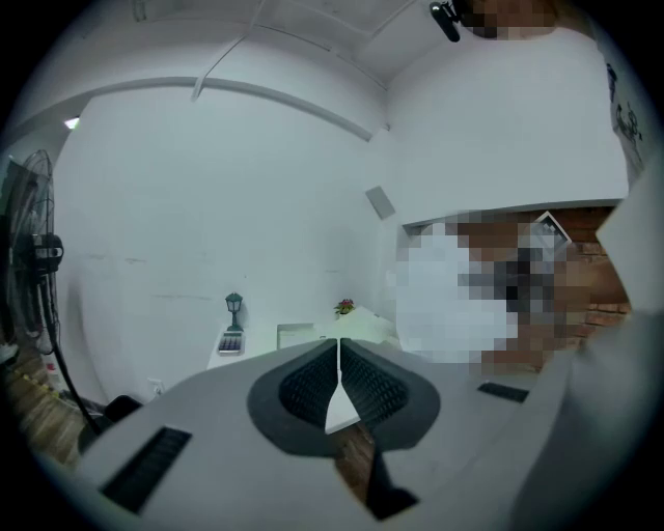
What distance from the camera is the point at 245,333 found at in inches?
24.69

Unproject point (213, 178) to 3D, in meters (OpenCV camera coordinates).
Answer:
(-0.592, -0.412, 0.589)

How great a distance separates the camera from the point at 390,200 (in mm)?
964

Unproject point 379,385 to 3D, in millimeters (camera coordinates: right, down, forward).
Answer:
(22, 62, 67)

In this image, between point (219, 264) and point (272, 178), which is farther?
point (272, 178)

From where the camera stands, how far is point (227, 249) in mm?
645

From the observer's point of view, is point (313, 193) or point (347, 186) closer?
point (313, 193)

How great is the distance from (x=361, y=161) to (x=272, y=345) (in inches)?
49.61

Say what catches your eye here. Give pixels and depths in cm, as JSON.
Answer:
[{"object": "white wall", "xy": [206, 206], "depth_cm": 58.7}]

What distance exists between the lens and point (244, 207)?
677 mm

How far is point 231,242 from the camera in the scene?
2.147ft

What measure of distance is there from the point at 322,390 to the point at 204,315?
0.796 meters

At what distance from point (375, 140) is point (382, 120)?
347mm

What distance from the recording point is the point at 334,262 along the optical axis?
929 mm

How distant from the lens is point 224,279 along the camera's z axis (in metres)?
0.638

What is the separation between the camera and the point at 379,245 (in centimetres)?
110.8

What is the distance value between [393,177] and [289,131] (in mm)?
753

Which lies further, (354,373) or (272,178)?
(272,178)
